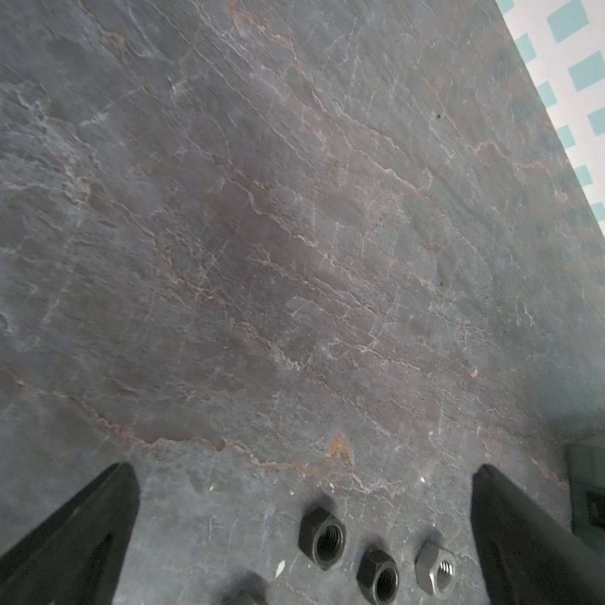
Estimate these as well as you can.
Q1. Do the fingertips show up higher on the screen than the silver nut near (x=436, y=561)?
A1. yes

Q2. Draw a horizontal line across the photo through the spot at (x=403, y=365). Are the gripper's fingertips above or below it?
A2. below

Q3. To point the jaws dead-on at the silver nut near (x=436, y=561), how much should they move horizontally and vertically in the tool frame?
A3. right: 8.5 centimeters, down: 14.3 centimeters

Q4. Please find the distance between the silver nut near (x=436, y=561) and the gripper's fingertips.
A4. 17.5 centimeters

